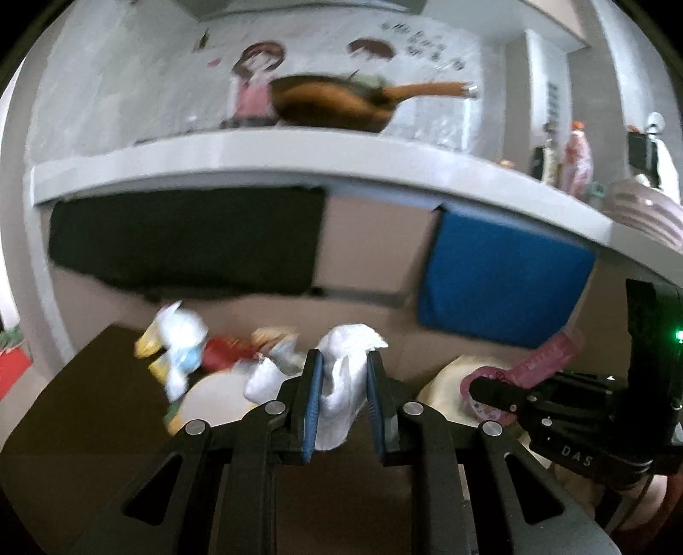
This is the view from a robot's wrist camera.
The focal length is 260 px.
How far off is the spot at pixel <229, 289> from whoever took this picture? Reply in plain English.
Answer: About 14.5 in from the camera.
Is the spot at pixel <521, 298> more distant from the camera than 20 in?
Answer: nope
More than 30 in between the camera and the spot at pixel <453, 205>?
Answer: nope
